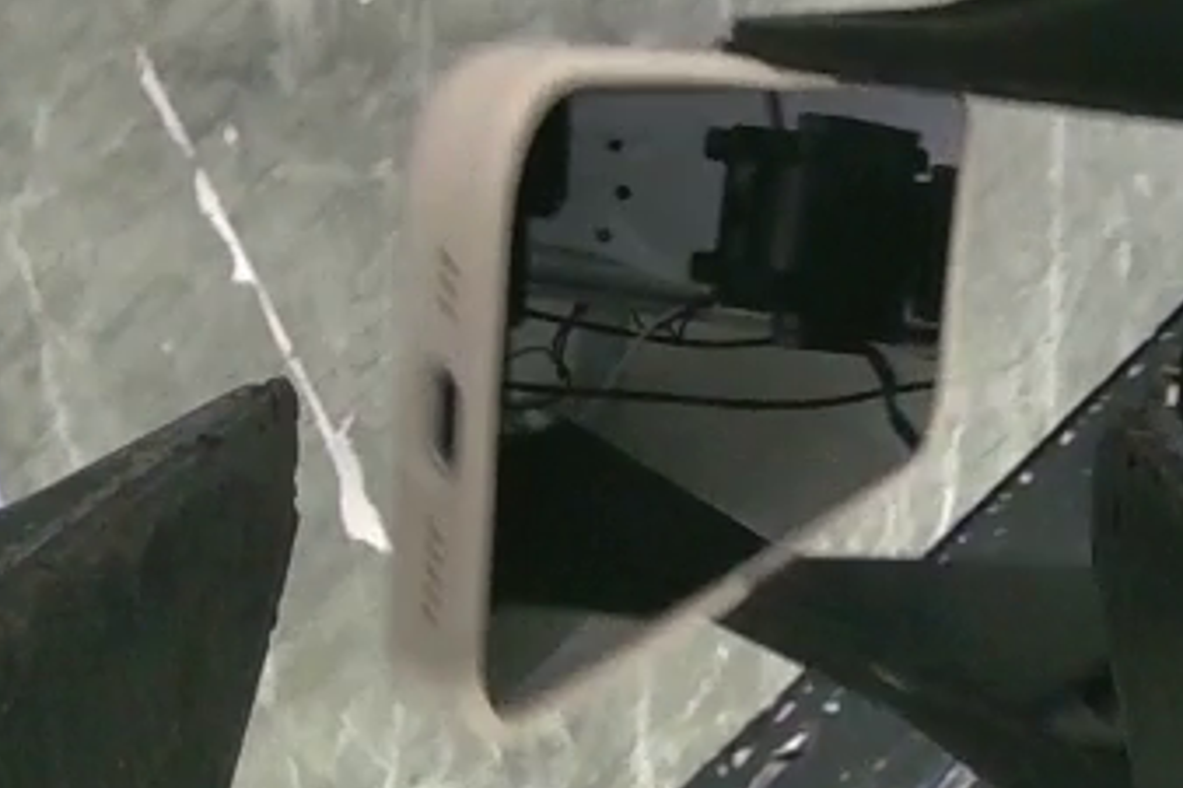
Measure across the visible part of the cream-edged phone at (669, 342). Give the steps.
Real span ~ 8.2 cm
Endpoints: (640, 653), (697, 57)
Span in pixels = sqrt((697 - 640)**2 + (653 - 57)**2) = 599 px
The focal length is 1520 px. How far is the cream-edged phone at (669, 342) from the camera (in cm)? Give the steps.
Distance = focal length * real span / span in pixels = 1520 * 8.2 / 599 = 20.8 cm
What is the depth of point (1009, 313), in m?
0.429
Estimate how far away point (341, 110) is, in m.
0.284
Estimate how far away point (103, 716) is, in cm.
10.4
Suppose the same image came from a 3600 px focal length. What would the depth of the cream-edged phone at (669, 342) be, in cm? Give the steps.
Distance = focal length * real span / span in pixels = 3600 * 8.2 / 599 = 49.3 cm
